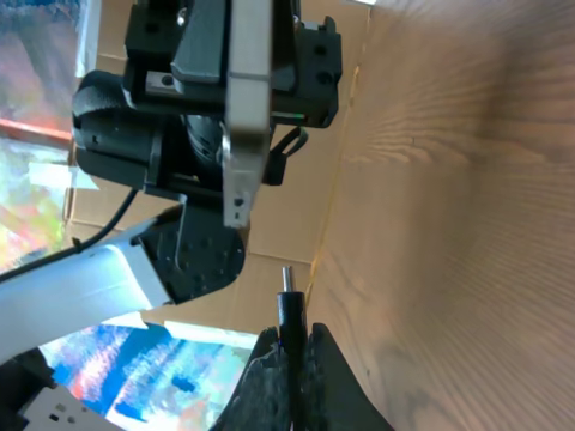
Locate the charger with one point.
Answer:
(289,314)

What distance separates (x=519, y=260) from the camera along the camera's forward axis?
0.238m

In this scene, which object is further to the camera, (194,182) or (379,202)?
(379,202)

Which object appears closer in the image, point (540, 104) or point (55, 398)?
point (540, 104)

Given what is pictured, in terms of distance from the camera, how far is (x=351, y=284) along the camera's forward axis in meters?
0.600

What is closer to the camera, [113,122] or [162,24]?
[162,24]

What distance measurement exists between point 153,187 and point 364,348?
0.348 metres

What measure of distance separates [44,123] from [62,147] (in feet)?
0.206

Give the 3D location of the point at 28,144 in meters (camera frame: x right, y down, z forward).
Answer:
(-0.576, -0.158, 0.852)

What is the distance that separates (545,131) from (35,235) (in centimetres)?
98.9

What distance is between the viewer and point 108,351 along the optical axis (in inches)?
37.15

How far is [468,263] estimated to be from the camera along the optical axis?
0.958 feet

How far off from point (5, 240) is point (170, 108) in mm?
933

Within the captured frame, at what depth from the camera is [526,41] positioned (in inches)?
10.74

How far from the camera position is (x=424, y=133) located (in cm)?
42.7

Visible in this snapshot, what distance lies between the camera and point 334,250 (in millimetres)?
765

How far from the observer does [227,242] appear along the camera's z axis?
0.253 m

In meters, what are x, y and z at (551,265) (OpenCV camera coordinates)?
(0.144, 0.027, 0.211)
